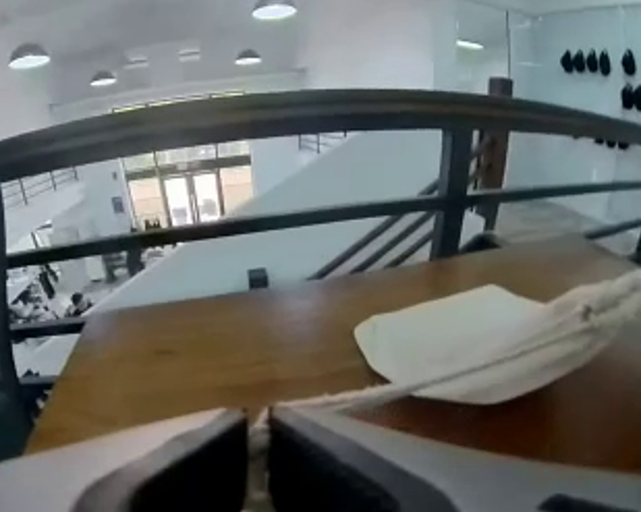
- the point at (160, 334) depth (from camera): 35.7 centimeters.
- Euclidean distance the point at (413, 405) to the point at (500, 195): 69.1 centimeters.
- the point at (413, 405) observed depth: 26.9 centimeters.
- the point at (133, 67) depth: 442.6 centimeters.
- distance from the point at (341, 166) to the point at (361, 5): 306.1 centimeters.
